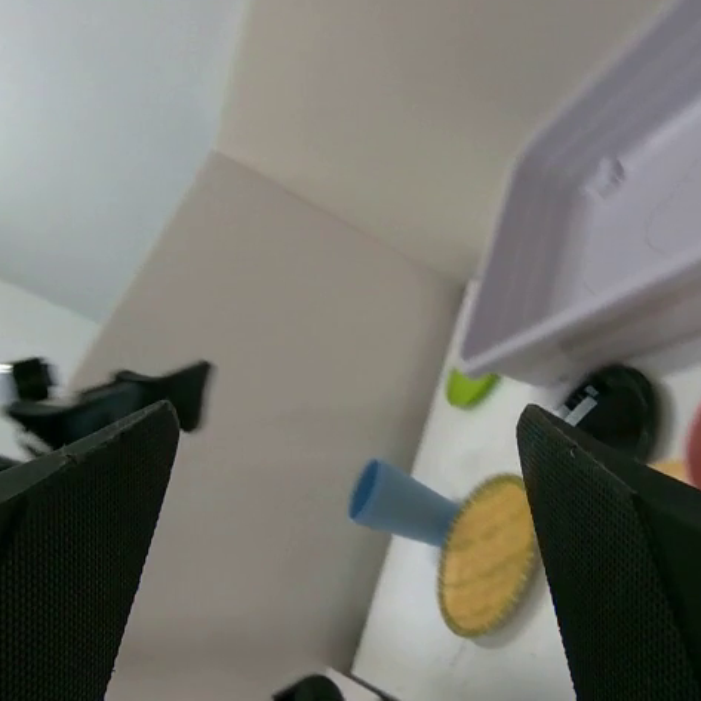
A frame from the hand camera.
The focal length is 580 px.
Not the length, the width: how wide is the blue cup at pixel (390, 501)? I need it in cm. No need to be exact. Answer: 7
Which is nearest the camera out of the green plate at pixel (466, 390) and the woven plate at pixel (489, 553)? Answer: woven plate
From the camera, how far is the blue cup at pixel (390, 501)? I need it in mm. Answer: 711
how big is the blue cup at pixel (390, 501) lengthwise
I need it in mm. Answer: 130
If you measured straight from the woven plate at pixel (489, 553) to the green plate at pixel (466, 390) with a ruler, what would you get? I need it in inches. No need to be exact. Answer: 12
